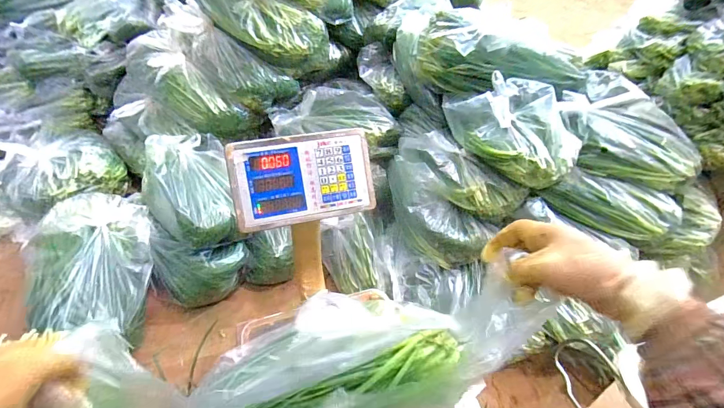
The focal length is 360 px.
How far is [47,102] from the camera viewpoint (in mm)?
1347

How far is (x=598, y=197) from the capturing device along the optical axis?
2.748ft

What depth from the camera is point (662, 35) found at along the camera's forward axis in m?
1.016

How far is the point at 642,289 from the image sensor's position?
0.847ft

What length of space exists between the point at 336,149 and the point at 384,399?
0.408m

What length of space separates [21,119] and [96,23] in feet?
1.463

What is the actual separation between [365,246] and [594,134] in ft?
2.064

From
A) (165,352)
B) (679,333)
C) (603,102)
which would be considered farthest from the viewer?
(603,102)

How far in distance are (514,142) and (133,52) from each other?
1242 millimetres

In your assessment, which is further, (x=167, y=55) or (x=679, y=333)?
(x=167, y=55)

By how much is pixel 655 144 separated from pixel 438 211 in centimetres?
53.4

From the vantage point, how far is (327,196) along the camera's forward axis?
24.70 inches

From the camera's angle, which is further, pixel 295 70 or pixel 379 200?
pixel 295 70

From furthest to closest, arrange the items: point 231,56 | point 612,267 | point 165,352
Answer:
point 231,56 → point 165,352 → point 612,267

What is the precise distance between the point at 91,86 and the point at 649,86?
1887 millimetres

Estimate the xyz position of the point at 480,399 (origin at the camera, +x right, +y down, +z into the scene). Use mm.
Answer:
(269, 441, 819)

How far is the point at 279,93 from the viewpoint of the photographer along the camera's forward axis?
1212 millimetres

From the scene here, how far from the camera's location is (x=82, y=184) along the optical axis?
41.72 inches

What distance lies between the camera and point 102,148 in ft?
3.759

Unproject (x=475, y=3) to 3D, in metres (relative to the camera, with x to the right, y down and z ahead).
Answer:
(0.544, -0.959, 1.734)

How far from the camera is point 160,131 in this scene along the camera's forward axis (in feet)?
4.003

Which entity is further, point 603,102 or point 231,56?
point 231,56

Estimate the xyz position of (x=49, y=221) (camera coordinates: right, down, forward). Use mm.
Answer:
(-765, 43, 884)
